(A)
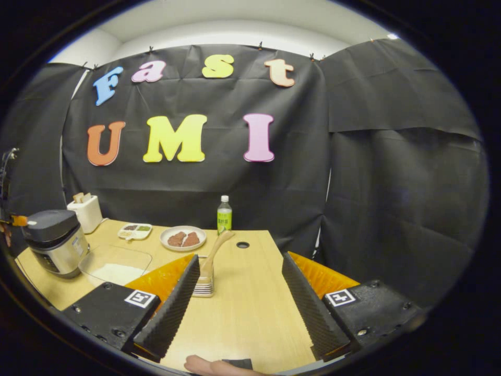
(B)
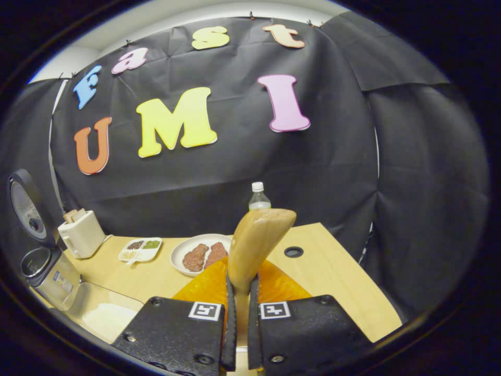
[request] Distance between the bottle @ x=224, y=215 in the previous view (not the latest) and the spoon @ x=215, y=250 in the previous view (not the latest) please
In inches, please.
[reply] 11
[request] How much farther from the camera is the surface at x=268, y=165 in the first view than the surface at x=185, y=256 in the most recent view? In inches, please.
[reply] 18
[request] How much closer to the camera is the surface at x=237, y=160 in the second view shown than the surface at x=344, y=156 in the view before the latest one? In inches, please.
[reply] 7
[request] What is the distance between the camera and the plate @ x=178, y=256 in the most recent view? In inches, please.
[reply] 16
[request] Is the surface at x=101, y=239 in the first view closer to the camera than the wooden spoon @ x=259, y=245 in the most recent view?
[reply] no
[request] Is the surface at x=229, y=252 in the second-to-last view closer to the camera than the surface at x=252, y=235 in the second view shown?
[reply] no
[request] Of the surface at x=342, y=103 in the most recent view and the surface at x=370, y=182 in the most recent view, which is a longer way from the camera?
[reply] surface at x=370, y=182 in the most recent view
